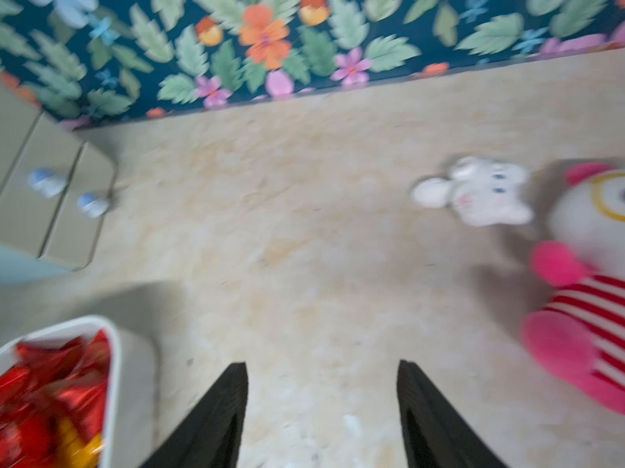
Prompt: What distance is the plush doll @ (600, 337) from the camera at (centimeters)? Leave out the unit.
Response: 18.0

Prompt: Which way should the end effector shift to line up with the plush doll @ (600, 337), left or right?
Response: right

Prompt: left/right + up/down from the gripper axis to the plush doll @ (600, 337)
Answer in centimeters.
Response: right 20.1 and down 5.4

